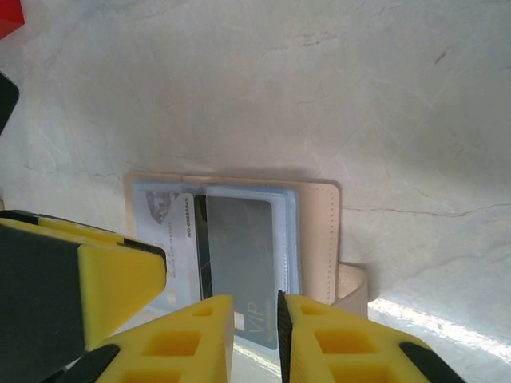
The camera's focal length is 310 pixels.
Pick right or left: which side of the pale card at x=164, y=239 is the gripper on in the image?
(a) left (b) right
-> b
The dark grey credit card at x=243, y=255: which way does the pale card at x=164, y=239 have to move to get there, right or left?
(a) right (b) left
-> a
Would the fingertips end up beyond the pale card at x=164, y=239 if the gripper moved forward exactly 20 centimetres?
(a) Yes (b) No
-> a
